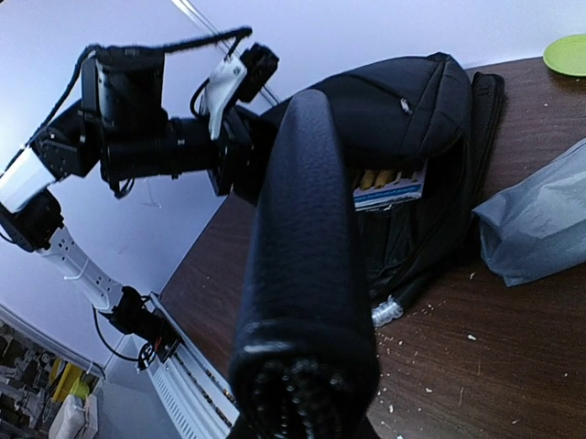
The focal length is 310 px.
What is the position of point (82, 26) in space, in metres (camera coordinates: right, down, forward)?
(-0.598, -0.532, 0.606)

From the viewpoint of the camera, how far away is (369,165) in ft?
1.093

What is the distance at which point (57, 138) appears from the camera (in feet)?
0.738

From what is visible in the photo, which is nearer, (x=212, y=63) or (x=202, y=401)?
(x=202, y=401)

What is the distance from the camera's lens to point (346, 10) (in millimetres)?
595

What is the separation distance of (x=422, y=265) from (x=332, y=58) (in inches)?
25.27

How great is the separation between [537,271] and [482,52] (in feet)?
1.628

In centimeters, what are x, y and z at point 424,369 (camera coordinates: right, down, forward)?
(12.3, 14.8, 26.0)

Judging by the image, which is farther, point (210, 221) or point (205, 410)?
point (210, 221)

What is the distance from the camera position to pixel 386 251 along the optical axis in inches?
14.11

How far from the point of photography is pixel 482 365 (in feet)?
0.738

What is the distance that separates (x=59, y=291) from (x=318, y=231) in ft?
2.846

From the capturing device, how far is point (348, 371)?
0.049m

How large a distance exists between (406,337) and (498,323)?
0.097 meters

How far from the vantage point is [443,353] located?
258mm

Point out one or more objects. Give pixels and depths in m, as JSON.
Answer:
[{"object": "bag", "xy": [394, 101], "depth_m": 0.353}, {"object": "light-blue pencil case", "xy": [540, 229], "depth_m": 0.214}, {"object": "notebook", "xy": [392, 191], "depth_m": 0.389}]

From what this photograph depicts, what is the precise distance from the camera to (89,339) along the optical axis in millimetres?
682
